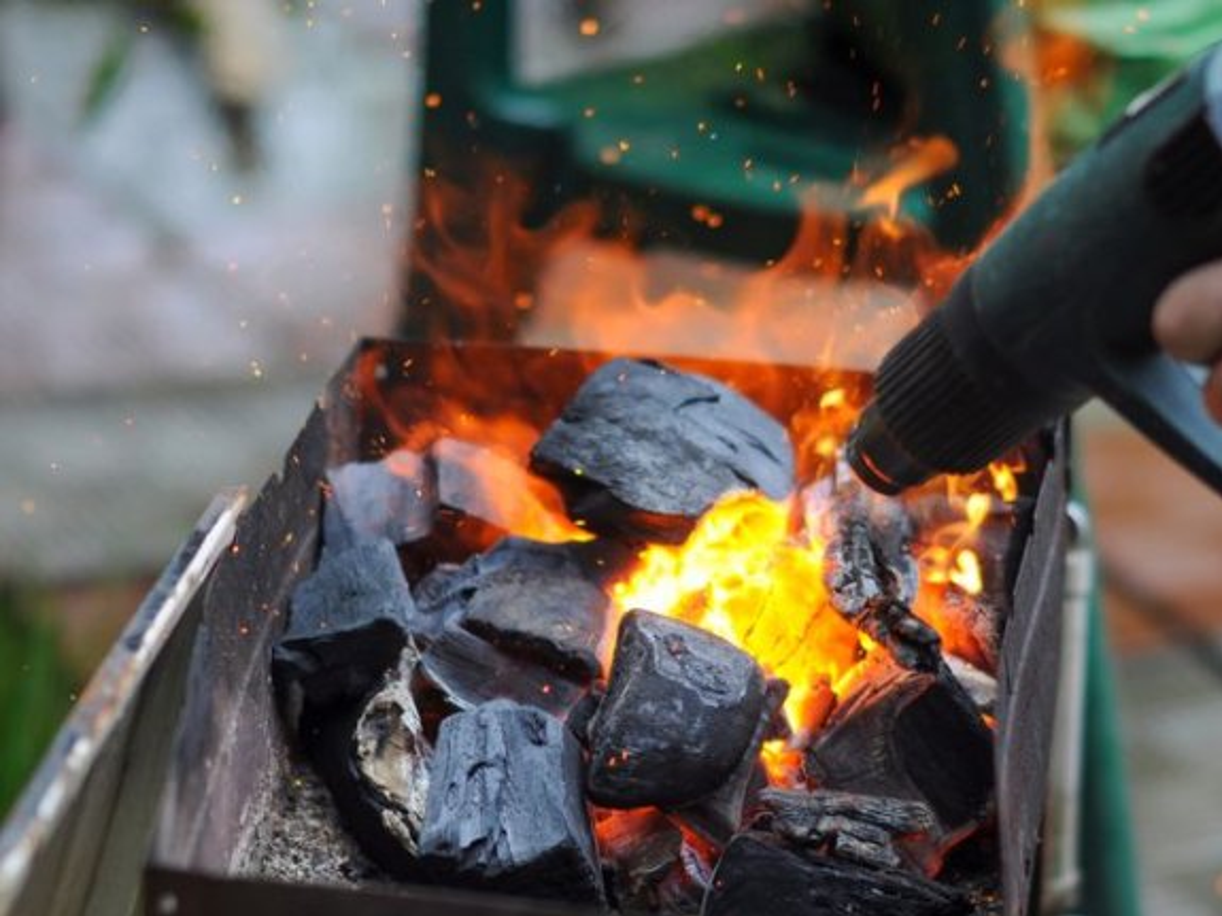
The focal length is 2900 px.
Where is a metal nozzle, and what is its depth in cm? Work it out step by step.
Location: (944, 404)
Opposite edges: (853, 470), (1006, 362)
Size in pixels = sqrt((1006 - 853)^2 + (470 - 362)^2) = 187 px
Actual size ≈ 6.5 cm
Depth = focal length * actual size / size in pixels = 2900 * 6.5 / 187 = 100.8 cm
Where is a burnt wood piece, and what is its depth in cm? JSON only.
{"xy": [827, 897], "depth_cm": 95.5}
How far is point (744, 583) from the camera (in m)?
1.110
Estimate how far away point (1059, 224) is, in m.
0.934
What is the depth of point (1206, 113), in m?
0.869
